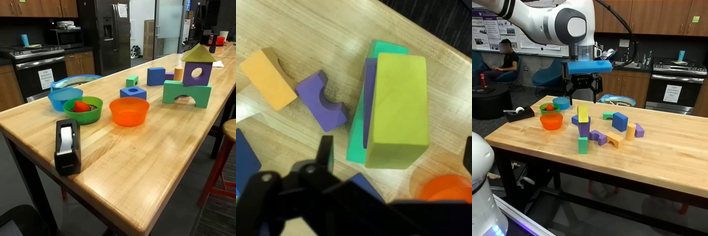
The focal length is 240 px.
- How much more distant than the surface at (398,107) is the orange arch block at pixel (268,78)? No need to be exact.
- Around 6 in, I think.
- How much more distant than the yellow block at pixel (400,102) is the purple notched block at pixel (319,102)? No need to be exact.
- Around 6 in, I think.
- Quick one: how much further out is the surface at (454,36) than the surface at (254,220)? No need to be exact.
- Around 47 in deeper.
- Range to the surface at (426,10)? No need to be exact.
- About 48 in.
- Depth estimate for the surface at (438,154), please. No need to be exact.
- Somewhere near 15 in.
